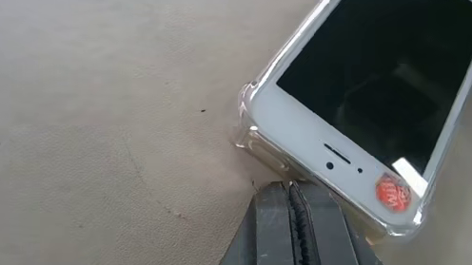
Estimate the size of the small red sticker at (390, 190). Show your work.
Physical size ~ 1.1 cm
Opposite edges: (378, 180), (408, 206)
Size in the image = sqrt((408 - 378)**2 + (206 - 180)**2) = 40 px
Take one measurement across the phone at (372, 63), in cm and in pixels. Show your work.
Physical size ~ 5.8 cm
Opposite edges: (306, 18), (457, 120)
Size in the image = sqrt((457 - 306)**2 + (120 - 18)**2) = 182 px
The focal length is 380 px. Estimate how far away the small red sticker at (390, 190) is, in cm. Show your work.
Distance = focal length * physical size / size in the image = 380 * 1.1 / 40 = 10.5 cm
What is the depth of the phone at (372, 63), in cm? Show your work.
Distance = focal length * physical size / size in the image = 380 * 5.8 / 182 = 12.1 cm
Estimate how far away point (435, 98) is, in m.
0.12
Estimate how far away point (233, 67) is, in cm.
11.7
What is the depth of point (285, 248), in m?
0.07
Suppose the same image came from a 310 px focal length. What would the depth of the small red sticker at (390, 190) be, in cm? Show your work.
Distance = focal length * physical size / size in the image = 310 * 1.1 / 40 = 8.5 cm
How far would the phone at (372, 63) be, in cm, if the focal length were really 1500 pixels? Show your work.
Distance = focal length * physical size / size in the image = 1500 * 5.8 / 182 = 47.8 cm
